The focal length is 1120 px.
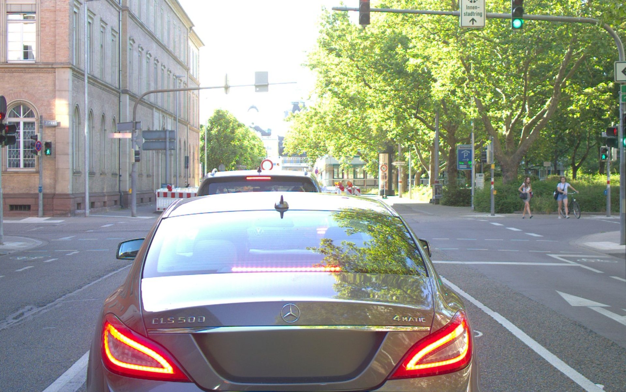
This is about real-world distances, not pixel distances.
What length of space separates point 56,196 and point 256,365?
40995mm

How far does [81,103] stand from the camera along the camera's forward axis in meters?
44.6

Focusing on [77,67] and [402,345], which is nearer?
[402,345]

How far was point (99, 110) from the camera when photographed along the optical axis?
160 feet

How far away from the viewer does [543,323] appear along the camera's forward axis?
475 inches

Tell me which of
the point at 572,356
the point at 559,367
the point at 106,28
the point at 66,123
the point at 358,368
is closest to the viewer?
the point at 358,368

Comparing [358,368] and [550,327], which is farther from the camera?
[550,327]

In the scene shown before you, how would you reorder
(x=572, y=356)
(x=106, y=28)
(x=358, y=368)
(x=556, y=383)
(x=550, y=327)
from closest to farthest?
1. (x=358, y=368)
2. (x=556, y=383)
3. (x=572, y=356)
4. (x=550, y=327)
5. (x=106, y=28)

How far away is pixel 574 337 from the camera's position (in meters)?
11.1

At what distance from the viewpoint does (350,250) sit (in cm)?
534

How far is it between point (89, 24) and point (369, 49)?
1093 inches

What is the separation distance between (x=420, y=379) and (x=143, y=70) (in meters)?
56.1

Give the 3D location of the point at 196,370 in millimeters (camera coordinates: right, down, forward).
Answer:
(-467, 721, 4559)

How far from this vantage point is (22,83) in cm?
4431

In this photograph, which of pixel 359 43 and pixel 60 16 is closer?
pixel 60 16

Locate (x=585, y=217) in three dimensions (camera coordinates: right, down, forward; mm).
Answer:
(10149, 937, 41337)

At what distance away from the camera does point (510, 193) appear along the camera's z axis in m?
51.4

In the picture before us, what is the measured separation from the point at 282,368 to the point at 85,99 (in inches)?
1663

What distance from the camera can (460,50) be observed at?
50164mm

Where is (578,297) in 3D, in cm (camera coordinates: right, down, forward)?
(358, 140, 1494)

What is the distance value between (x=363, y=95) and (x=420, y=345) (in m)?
67.8

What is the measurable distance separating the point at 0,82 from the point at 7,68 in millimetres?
638

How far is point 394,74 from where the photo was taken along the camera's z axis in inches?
2628
